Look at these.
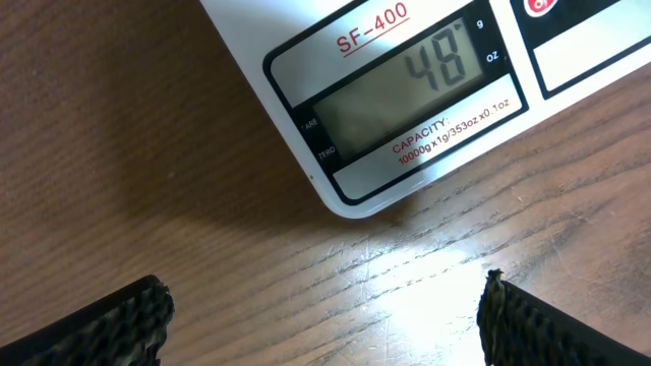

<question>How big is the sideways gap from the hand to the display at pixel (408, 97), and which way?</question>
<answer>Right: 1.1 inches.</answer>
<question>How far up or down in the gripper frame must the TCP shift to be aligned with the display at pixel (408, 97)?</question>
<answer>Up: 2.0 inches.</answer>
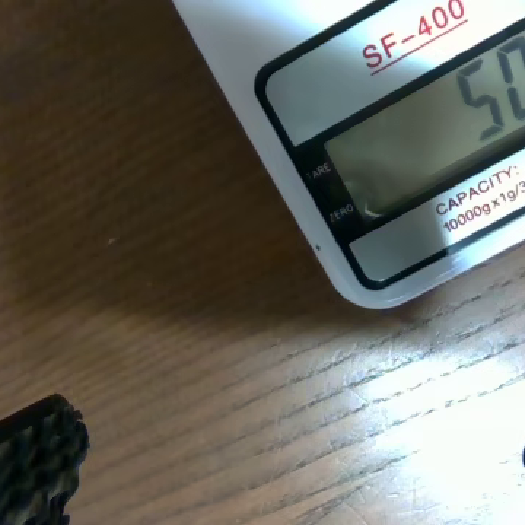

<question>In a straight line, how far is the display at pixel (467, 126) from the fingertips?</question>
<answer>2.9 inches.</answer>
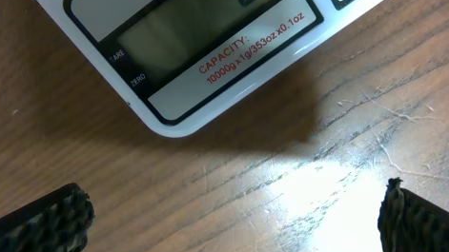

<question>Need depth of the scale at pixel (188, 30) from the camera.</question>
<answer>4.1 inches.</answer>
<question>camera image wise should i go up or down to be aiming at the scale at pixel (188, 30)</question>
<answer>Up.</answer>
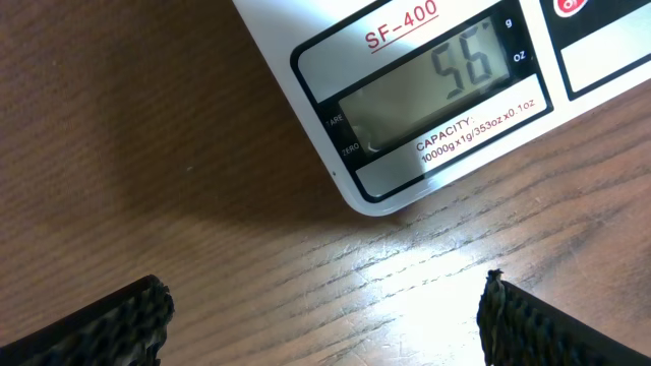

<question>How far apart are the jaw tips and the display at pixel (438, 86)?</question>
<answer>2.9 inches.</answer>
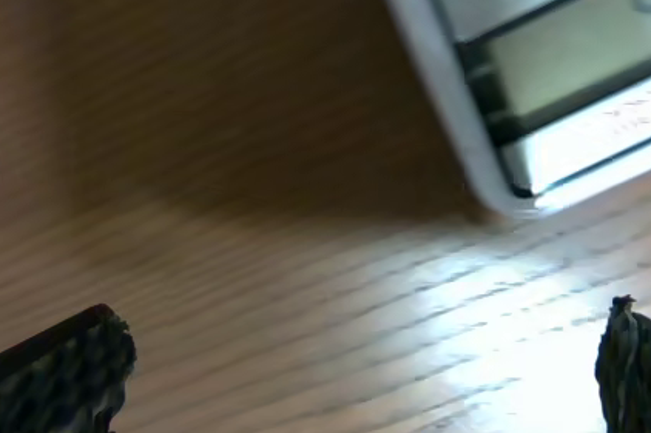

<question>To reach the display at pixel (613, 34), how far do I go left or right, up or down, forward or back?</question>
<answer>Right: 2.1 inches; up: 2.0 inches; forward: 1.4 inches.</answer>
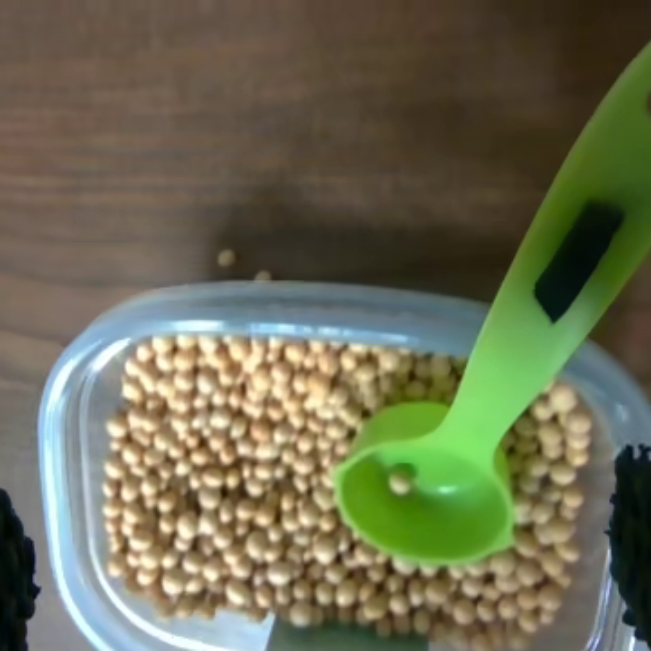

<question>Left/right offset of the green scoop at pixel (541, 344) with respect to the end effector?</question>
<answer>Right: 2.1 inches.</answer>
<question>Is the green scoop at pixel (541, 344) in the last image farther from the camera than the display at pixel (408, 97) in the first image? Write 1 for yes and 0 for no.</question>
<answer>1</answer>
